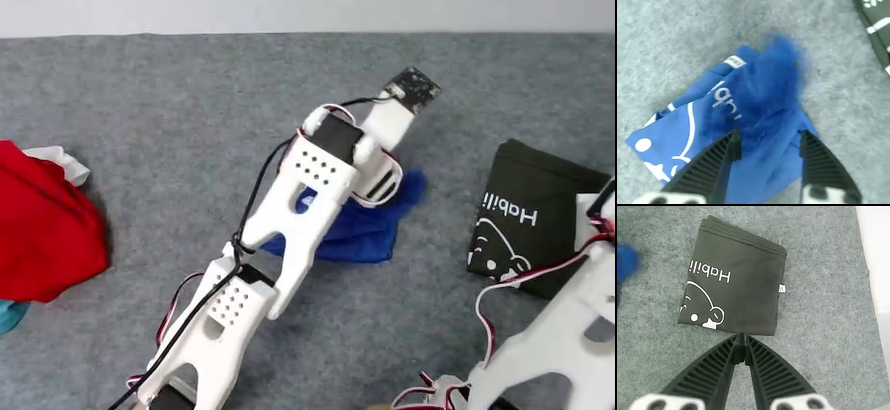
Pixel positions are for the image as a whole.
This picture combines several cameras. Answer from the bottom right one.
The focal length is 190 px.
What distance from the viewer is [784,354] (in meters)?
0.354

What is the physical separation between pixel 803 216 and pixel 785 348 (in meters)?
0.270

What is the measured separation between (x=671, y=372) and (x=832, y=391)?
0.297m

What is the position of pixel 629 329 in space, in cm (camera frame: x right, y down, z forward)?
(-18.6, 3.1, 27.8)

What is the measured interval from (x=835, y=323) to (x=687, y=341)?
0.946 ft

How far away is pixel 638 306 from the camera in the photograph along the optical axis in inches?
11.21

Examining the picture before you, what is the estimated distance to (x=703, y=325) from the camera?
11.66 inches

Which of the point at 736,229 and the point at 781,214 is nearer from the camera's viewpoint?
the point at 736,229

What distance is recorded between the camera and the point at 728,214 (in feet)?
1.131

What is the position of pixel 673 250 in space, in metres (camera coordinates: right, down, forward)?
(-0.134, -0.093, 0.308)

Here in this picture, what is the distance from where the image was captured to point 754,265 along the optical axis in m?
0.329

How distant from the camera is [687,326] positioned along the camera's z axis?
303mm

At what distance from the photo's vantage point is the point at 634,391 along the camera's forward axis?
0.890 feet

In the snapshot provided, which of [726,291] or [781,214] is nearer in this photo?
[726,291]

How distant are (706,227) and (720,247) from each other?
0.114 ft

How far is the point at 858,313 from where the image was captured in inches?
16.48

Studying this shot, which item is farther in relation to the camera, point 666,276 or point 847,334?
point 847,334
